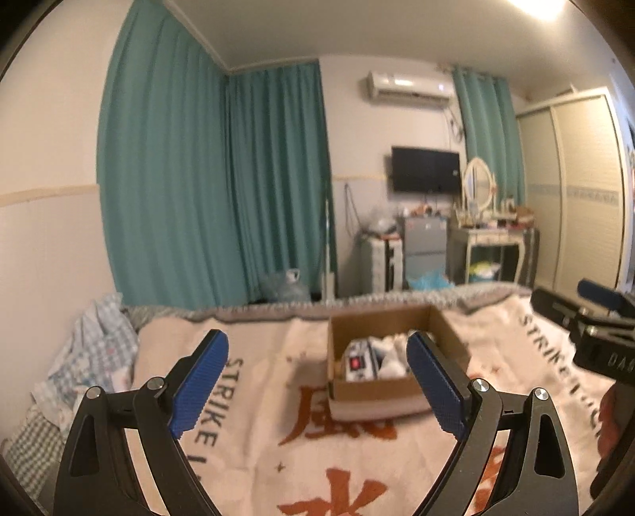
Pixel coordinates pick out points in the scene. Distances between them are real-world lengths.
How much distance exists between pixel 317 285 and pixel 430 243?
114.2cm

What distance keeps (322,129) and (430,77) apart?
136.9 cm

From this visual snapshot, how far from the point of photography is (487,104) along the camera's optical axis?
1.72m

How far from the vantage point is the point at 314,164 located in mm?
2125

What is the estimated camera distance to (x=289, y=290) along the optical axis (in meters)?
1.82

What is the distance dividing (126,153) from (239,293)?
1609 millimetres

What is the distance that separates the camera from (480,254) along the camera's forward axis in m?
2.02

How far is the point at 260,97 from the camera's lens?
1.96 m

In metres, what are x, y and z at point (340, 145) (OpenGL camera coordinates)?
(0.235, 1.123, -2.052)

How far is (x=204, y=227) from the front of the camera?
5.152 ft

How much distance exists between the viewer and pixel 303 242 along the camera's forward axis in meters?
2.31

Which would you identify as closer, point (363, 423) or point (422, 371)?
point (422, 371)

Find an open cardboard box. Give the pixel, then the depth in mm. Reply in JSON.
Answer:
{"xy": [369, 391], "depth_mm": 298}

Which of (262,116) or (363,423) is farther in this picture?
(262,116)

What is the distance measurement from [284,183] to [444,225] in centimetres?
146.9

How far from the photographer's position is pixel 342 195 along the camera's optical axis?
2162 mm

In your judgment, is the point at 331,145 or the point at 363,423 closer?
the point at 363,423

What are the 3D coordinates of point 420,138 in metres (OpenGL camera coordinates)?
(1.021, 1.234, -1.964)
